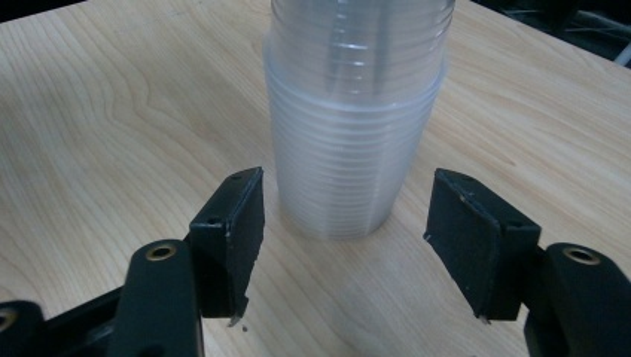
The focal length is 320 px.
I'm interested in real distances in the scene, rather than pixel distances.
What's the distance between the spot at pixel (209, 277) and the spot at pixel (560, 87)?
Around 32.8 centimetres
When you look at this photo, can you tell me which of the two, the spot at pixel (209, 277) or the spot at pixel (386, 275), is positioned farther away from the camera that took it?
The spot at pixel (386, 275)
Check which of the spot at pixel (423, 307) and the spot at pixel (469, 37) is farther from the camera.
The spot at pixel (469, 37)
